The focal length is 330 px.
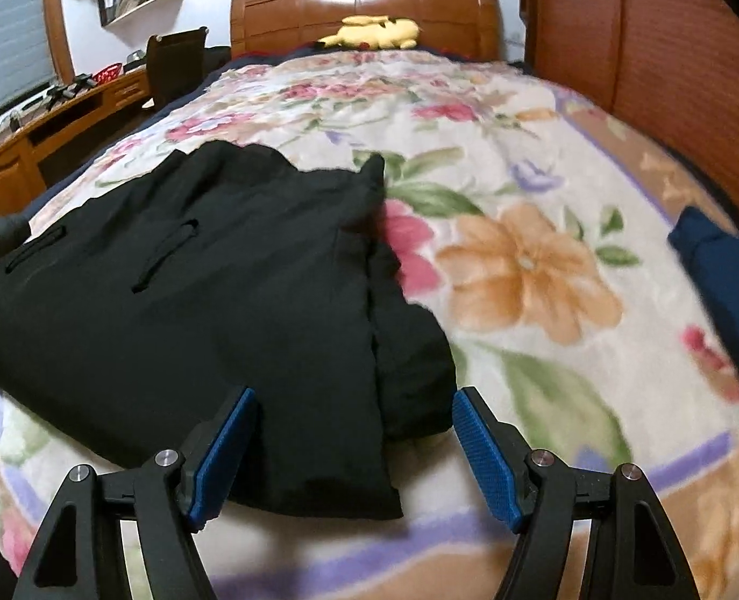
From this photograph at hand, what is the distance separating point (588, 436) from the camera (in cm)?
13.3

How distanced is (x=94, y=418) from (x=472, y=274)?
0.240m

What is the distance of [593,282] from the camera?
0.215 meters

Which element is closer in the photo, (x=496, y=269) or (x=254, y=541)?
(x=254, y=541)

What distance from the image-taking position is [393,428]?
0.115m

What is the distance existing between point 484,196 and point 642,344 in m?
0.200

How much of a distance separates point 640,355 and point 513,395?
10.3 cm

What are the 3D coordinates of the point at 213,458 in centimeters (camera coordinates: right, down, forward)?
(-3.8, 4.0, 7.1)

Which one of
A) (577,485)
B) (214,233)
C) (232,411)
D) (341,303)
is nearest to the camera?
(577,485)

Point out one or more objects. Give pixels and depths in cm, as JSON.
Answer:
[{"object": "cream floral-patterned blanket", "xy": [530, 262], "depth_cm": 23.3}]

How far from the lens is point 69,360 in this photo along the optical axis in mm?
126

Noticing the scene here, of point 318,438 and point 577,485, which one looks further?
point 318,438

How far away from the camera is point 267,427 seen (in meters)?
0.112

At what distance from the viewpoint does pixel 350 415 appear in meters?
0.113

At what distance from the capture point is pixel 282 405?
0.118 m

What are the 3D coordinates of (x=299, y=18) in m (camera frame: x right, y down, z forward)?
(-0.326, -1.374, 1.200)

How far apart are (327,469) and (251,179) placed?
11.48 inches

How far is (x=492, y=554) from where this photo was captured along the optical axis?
0.100 meters
